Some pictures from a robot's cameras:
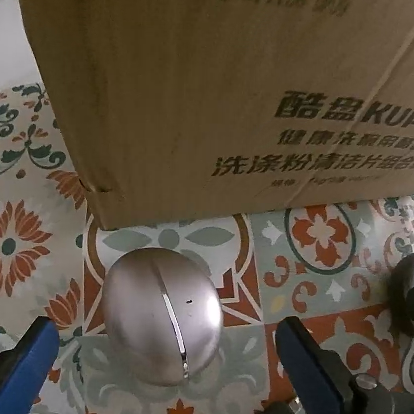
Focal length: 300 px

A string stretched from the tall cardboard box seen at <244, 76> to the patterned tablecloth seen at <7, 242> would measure 5.9 inches.
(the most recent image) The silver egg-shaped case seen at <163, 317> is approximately 2.0 inches in width.
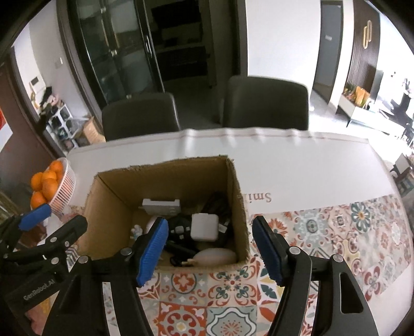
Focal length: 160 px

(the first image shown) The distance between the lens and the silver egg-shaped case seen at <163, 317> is 4.7 inches.
